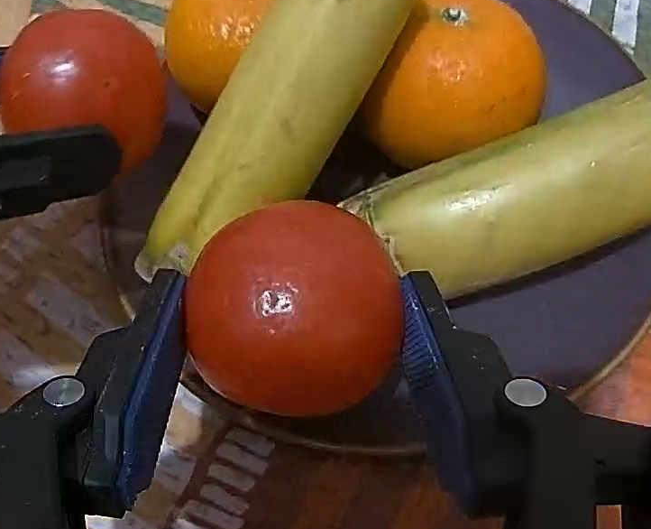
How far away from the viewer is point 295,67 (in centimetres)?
12.7

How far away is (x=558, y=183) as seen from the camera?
129mm

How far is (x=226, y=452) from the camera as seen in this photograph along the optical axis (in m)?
0.146

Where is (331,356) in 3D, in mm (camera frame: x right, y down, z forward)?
(1, 17, 102)

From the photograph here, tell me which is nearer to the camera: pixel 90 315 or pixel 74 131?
pixel 74 131

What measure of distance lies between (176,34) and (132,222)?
63 mm

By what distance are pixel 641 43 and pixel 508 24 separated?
0.343 feet

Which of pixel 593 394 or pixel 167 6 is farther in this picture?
pixel 167 6

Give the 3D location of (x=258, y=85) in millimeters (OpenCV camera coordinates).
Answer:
(-16, -44, 131)

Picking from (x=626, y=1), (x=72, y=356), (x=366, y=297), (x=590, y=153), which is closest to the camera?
(x=366, y=297)

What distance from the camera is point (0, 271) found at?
166 millimetres

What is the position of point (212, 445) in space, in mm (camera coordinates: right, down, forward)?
(-30, 52, 149)

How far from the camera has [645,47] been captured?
0.202m

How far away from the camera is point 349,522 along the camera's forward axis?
13.2 centimetres

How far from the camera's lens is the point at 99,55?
12.7 centimetres

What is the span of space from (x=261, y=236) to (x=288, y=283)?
1.3 cm

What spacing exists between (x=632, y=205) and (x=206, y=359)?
110 mm

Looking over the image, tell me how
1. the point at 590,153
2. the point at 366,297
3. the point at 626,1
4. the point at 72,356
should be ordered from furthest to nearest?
the point at 626,1
the point at 72,356
the point at 590,153
the point at 366,297

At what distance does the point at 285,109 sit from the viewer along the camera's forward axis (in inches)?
5.08

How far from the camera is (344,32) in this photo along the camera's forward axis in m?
0.124

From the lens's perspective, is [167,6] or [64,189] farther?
[167,6]

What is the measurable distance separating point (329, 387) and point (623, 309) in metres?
0.085
